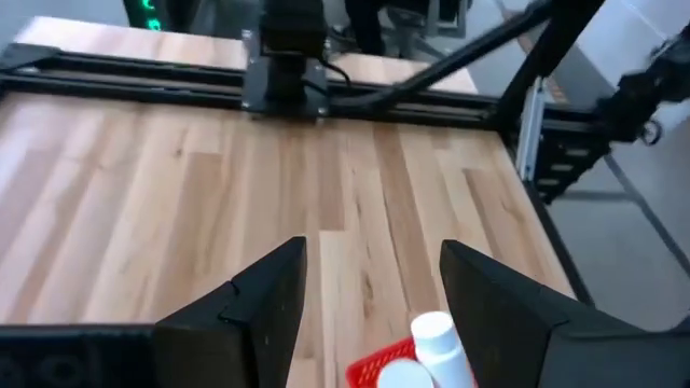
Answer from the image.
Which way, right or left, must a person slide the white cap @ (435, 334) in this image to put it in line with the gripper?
left
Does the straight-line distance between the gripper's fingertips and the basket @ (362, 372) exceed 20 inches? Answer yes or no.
no
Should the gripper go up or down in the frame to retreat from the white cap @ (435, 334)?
up
